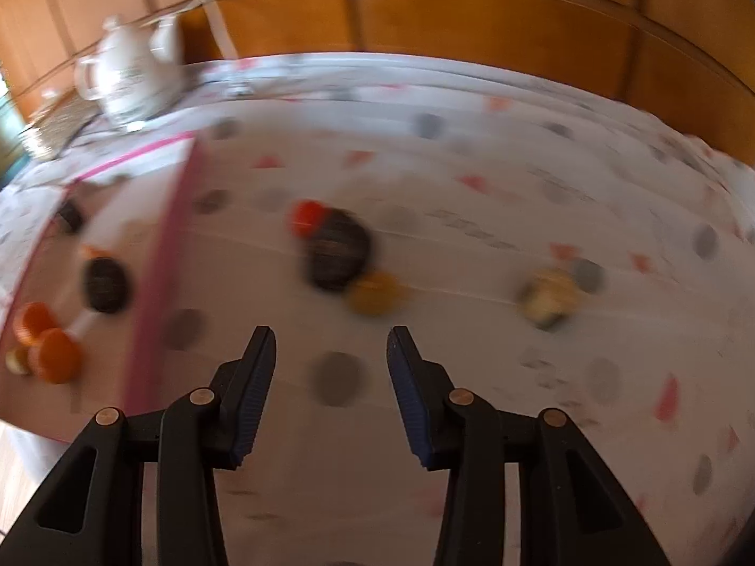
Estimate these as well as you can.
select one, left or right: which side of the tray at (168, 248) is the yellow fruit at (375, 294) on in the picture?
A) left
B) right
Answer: B
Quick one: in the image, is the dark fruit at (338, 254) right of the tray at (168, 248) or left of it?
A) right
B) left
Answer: A
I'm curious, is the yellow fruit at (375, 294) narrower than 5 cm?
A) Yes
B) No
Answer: A
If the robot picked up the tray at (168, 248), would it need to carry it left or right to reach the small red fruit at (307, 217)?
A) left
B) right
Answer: B
